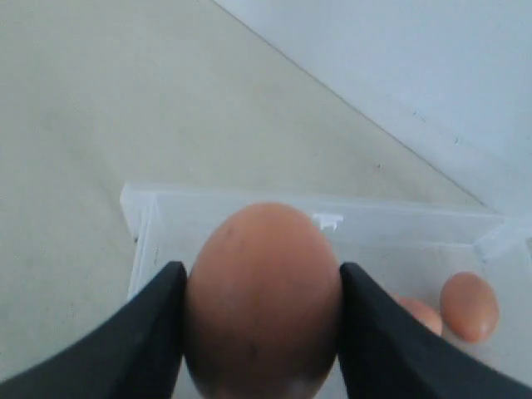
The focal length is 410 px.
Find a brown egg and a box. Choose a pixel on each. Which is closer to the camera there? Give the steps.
Brown egg: pixel (263, 298), depth ≈ 8.5 cm
Box: pixel (411, 247), depth ≈ 40.2 cm
Depths: 8.5 < 40.2
Closer to the camera: brown egg
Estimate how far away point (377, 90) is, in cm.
47.4
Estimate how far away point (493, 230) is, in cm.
41.5
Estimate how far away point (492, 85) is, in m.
0.377
